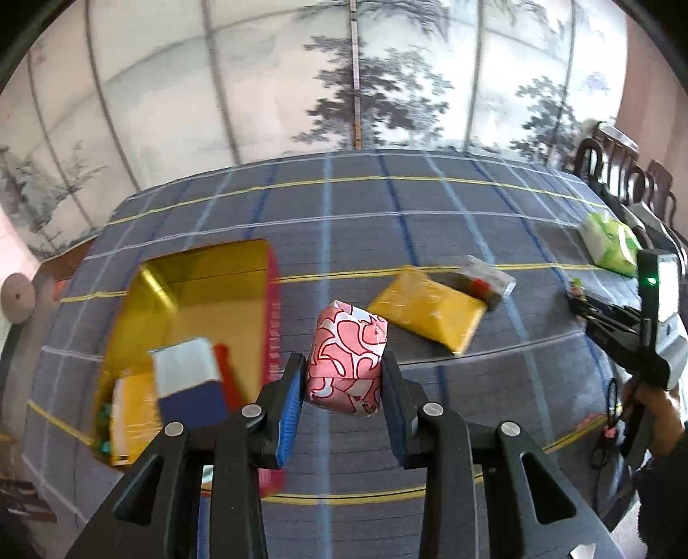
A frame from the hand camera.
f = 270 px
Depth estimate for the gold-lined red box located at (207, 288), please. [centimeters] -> about 28.1 cm
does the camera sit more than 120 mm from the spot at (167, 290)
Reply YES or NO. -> YES
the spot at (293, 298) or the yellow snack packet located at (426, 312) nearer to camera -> the yellow snack packet located at (426, 312)
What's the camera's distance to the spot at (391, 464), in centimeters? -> about 16.7 cm
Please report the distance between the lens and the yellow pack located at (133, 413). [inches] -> about 5.9 in
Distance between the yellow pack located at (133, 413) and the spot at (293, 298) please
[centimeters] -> about 19.4 cm
